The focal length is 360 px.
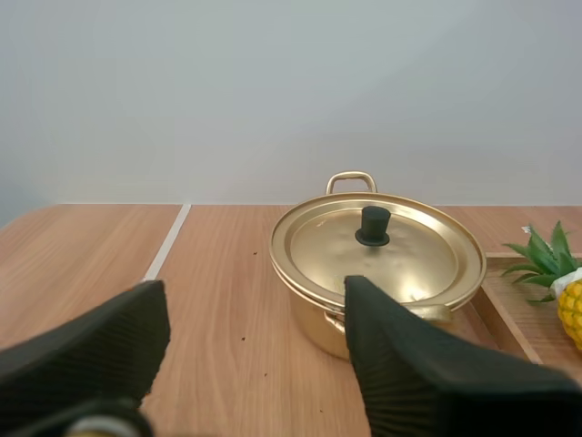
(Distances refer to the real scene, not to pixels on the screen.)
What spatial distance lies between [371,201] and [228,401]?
214 millimetres

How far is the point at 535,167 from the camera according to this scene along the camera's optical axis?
475 mm

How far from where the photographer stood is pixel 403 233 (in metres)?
0.30

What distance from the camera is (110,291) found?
343 millimetres

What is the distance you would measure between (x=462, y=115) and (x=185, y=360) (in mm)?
414

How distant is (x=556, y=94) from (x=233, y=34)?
0.40m

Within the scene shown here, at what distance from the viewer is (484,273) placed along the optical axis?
0.25 meters

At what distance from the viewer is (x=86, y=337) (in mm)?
80

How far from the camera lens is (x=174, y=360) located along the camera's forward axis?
0.27m

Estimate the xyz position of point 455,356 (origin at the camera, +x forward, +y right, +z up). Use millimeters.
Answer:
(67, 30, -27)

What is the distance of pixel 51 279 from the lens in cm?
35.7

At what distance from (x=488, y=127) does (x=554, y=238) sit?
19.4cm

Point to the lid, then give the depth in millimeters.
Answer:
(400, 261), 266 millimeters

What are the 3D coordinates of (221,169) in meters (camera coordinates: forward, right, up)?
(0.479, -0.100, 0.058)

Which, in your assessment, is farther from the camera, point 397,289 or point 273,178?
point 273,178

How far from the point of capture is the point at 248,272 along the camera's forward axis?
37.3cm

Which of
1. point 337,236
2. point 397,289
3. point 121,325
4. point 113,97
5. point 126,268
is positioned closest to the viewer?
point 121,325

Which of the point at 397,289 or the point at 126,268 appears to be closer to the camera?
the point at 397,289
